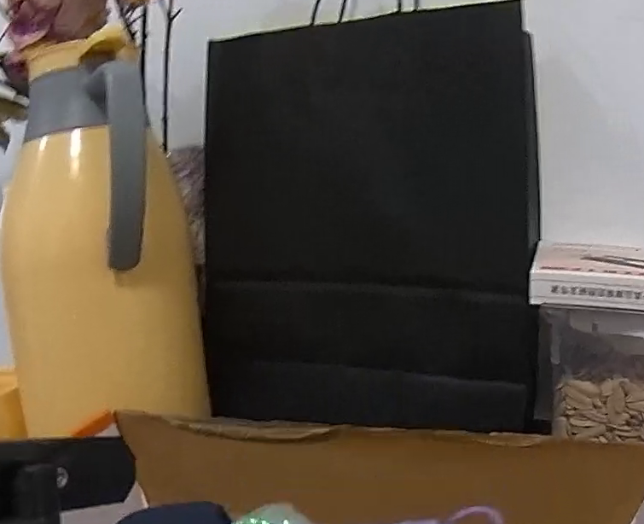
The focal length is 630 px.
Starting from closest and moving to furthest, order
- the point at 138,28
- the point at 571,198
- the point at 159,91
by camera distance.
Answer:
1. the point at 138,28
2. the point at 571,198
3. the point at 159,91

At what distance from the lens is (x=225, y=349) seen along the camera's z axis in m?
0.51

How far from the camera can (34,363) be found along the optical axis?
0.39 meters

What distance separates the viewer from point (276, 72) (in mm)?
477

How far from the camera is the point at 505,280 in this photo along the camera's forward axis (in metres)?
0.41

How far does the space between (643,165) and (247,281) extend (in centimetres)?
33.4

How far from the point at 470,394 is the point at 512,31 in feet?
0.82

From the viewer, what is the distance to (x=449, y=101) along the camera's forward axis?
0.42 m

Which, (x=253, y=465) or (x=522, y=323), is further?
(x=522, y=323)

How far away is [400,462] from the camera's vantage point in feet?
1.05

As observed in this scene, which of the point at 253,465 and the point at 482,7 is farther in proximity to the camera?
the point at 482,7

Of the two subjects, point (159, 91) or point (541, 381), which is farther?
point (159, 91)

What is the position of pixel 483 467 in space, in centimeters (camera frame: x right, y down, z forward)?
(8.4, 10.4, 30.8)

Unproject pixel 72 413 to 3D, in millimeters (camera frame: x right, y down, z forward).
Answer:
(-164, 91, 383)

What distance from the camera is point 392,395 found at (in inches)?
17.83

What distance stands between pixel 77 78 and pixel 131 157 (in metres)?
0.09

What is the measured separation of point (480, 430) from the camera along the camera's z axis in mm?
426

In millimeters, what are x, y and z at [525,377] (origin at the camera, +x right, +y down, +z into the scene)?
(138, 75, 411)

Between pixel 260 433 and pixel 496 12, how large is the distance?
30.5 cm

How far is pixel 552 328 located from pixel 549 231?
137mm

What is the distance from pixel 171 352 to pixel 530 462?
0.777 feet

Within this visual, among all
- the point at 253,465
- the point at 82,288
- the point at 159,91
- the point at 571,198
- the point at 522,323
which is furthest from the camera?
the point at 159,91

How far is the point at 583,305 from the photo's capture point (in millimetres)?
353
